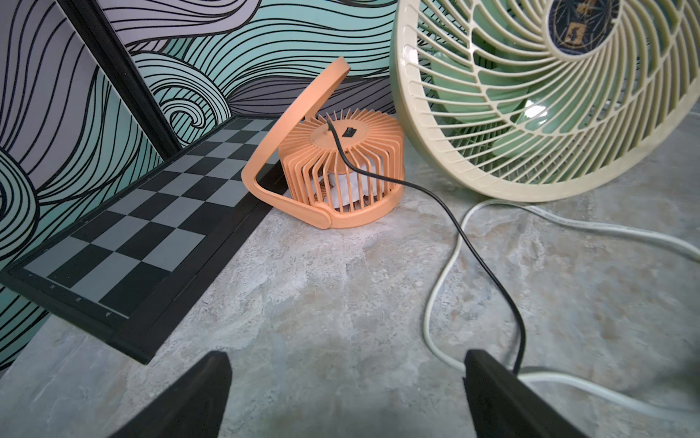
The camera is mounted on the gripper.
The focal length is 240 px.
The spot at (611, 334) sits 5.7 inches from the camera.
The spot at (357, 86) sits 16.2 inches from the camera.
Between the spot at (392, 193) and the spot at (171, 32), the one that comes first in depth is the spot at (392, 193).
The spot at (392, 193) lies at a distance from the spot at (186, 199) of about 8.0 inches.
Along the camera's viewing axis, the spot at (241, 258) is 8.9 inches out.
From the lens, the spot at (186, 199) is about 9.6 inches away.
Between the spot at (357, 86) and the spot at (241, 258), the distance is 12.9 inches.
